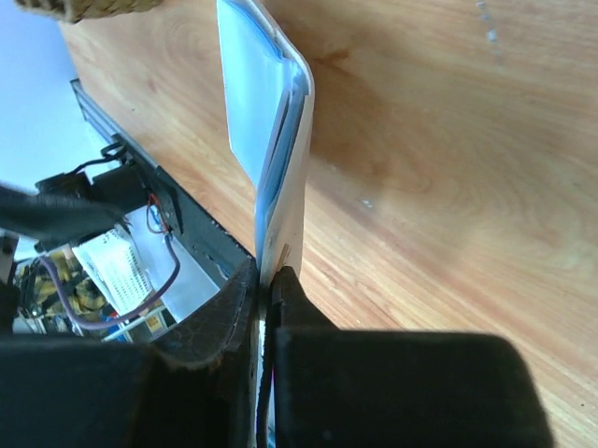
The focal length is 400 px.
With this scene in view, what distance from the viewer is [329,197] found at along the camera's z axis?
230 millimetres

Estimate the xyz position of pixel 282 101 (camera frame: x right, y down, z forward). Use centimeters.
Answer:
(-0.6, -4.3, 13.9)

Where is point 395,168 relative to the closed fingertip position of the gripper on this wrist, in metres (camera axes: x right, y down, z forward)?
(0.054, -0.042, 0.030)

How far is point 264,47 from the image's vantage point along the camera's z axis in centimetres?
16.3

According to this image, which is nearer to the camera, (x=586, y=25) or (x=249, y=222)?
(x=586, y=25)

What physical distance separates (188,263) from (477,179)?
1.626ft

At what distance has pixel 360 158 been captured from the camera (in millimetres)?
194

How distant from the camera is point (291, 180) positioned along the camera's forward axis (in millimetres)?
129

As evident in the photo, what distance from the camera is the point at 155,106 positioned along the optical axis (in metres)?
0.40

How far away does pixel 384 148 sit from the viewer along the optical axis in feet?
0.59

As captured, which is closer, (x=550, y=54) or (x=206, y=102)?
(x=550, y=54)

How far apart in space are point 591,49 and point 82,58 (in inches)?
24.58

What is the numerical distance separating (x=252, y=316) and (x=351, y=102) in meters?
0.12

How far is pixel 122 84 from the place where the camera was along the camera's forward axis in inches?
17.89

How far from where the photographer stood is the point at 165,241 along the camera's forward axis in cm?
62.4

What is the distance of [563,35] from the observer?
0.11 meters

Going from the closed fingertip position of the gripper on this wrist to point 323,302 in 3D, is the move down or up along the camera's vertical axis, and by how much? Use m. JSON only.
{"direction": "down", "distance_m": 0.041}

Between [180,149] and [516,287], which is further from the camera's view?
[180,149]

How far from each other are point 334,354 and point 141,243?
915 mm

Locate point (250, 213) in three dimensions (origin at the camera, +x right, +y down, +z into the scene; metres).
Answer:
(-0.040, -0.009, 0.330)

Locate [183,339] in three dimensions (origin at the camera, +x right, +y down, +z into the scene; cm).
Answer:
(-2.3, 2.3, 7.9)

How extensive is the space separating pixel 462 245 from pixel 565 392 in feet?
0.23

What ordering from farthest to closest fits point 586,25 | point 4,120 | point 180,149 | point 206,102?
1. point 4,120
2. point 180,149
3. point 206,102
4. point 586,25

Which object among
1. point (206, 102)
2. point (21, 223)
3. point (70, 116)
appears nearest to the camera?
point (21, 223)

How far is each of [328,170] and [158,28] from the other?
0.20 meters

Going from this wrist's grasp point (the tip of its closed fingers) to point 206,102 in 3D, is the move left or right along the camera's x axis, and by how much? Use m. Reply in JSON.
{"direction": "left", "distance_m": 0.059}

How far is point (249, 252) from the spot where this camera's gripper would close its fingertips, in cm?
22.5
